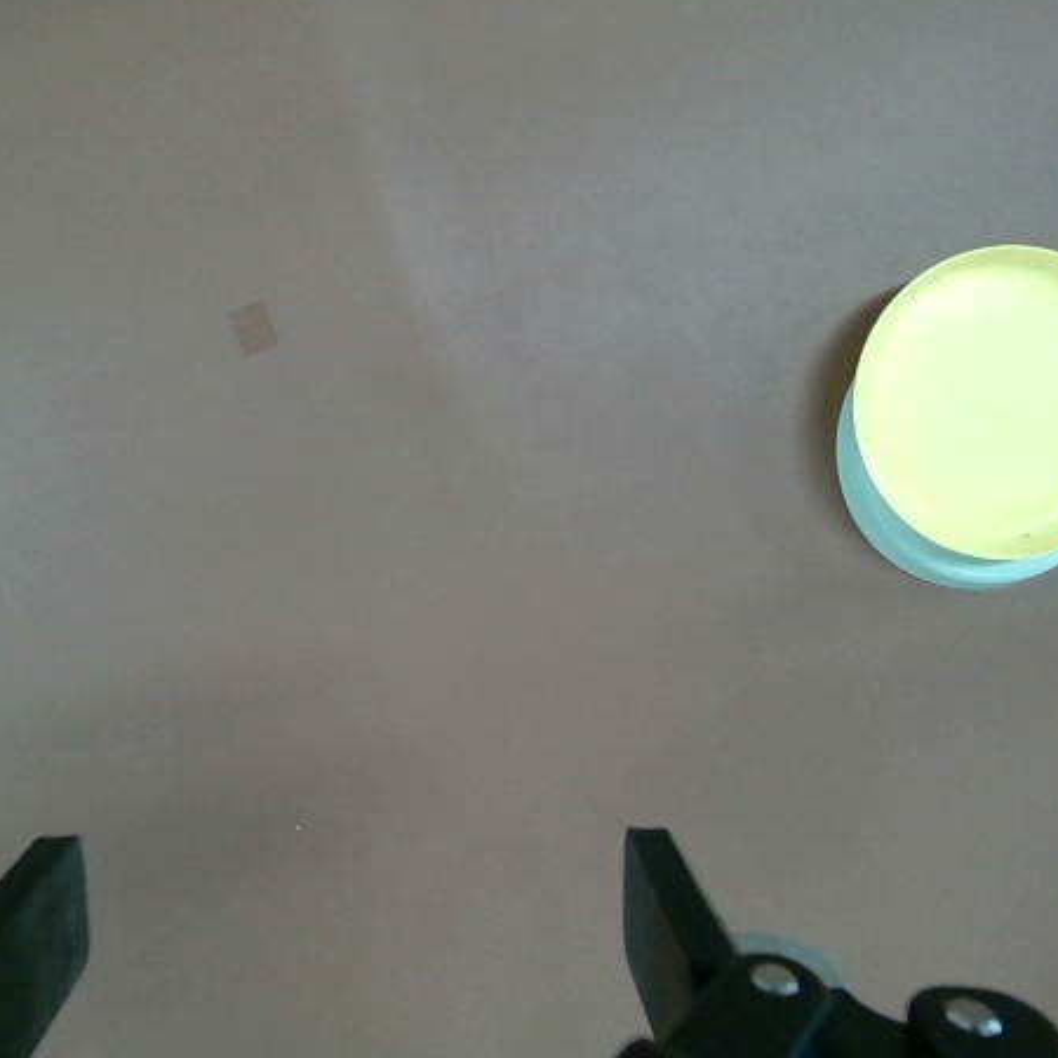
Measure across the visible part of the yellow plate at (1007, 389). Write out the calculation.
Physical size ~ 18.2 cm
Opposite edges: (1007, 245), (1007, 558)
Size in the image = 558 - 245 = 313 px
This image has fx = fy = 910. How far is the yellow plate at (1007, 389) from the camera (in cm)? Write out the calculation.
Depth = focal length * physical size / size in the image = 910 * 18.2 / 313 = 52.9 cm
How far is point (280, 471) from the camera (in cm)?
57.1
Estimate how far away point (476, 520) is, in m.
0.57
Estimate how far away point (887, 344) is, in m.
0.54
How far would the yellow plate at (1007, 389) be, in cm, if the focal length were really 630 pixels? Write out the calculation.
Depth = focal length * physical size / size in the image = 630 * 18.2 / 313 = 36.6 cm
